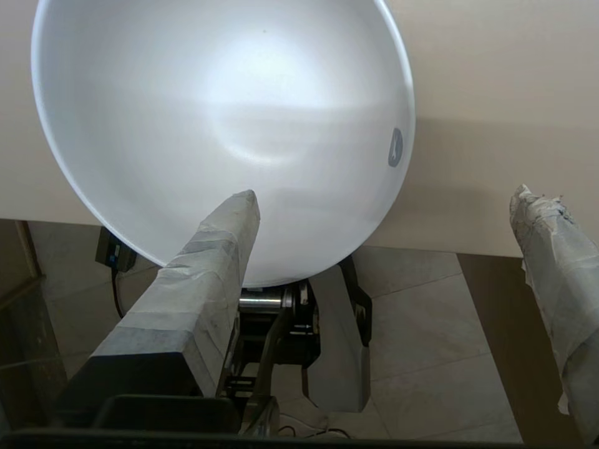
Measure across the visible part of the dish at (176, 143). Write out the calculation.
True span ≈ 11.1 cm
Edges: (48, 143), (412, 143)
Apparent span = 412 - 48 = 364 px
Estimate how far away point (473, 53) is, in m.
0.16
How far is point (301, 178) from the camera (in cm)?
17.1
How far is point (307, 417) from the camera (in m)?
1.60
